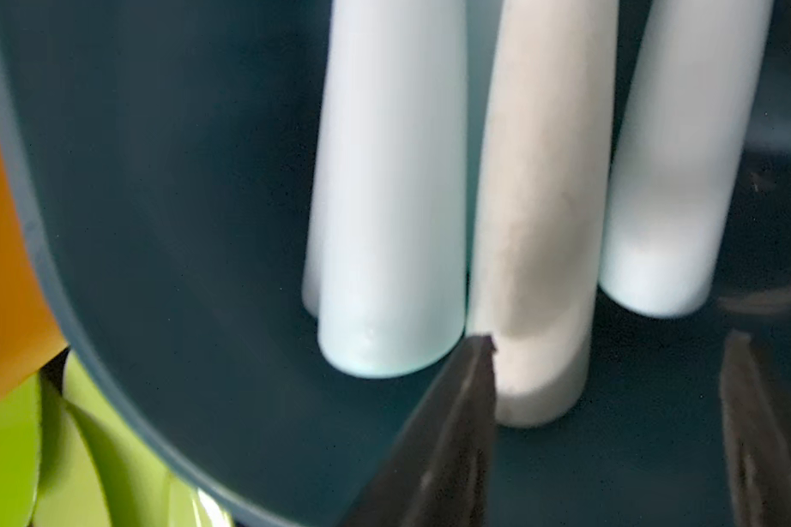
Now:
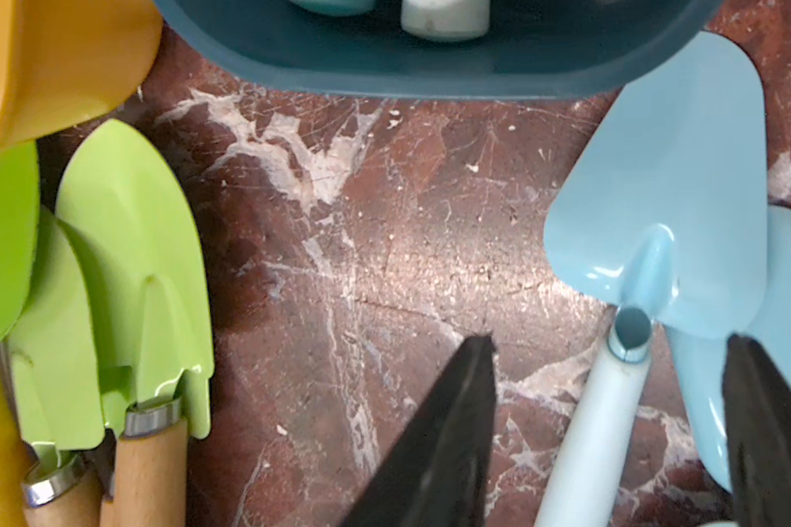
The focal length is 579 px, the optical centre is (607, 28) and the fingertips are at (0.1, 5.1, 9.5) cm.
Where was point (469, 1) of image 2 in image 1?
[563, 377]
